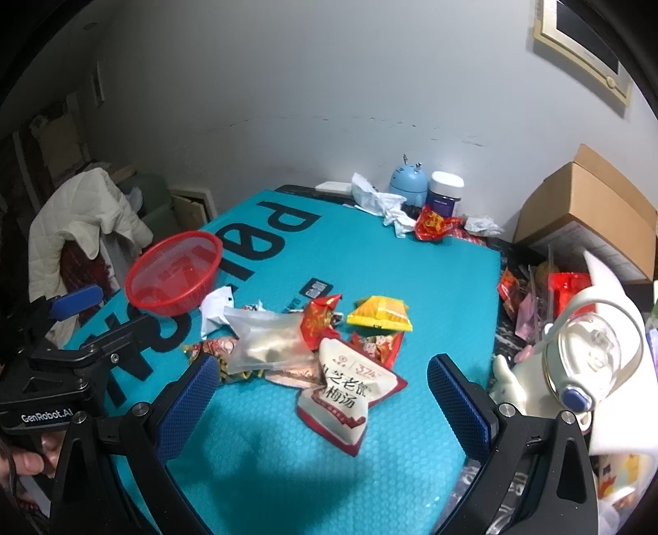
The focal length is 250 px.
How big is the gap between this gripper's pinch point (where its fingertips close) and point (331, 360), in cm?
10.2

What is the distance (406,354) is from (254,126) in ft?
2.323

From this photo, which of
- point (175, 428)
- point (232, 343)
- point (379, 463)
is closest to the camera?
point (175, 428)

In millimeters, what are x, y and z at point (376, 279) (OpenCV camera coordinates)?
(79, -3, 374)

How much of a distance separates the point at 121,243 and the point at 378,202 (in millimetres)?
809

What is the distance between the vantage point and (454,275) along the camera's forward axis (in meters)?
0.365

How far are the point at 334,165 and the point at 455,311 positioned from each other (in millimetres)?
458

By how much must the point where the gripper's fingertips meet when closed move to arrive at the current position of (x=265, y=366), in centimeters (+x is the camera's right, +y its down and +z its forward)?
(-5.8, 4.7, 10.5)

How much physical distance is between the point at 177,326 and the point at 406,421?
32.8cm

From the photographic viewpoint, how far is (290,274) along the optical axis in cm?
39.4

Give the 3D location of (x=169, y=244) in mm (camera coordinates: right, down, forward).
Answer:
(-286, -68, 402)

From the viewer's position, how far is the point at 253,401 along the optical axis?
249 mm

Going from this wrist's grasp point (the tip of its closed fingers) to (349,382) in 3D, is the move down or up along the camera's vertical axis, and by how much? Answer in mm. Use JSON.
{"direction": "down", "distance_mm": 50}

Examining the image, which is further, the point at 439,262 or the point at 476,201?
the point at 476,201

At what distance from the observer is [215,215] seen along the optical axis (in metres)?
1.007

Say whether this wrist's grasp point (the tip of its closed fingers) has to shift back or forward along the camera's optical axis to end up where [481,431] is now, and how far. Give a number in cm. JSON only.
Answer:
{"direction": "back", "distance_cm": 7.2}

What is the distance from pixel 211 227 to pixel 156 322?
44.5 cm

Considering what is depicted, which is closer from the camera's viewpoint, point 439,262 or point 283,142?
point 439,262

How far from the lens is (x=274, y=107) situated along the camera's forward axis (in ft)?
1.808

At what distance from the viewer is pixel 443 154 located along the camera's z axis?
43.5 centimetres

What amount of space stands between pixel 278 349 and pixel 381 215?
361 mm

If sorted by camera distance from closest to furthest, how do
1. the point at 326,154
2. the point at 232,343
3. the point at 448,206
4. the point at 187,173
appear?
the point at 232,343 → the point at 448,206 → the point at 326,154 → the point at 187,173

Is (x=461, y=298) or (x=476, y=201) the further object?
(x=476, y=201)

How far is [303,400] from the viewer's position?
0.228 meters

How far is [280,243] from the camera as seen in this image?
454 millimetres

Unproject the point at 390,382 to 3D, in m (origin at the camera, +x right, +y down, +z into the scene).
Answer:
(0.060, 0.091, 0.211)

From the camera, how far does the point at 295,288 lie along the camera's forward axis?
0.372m
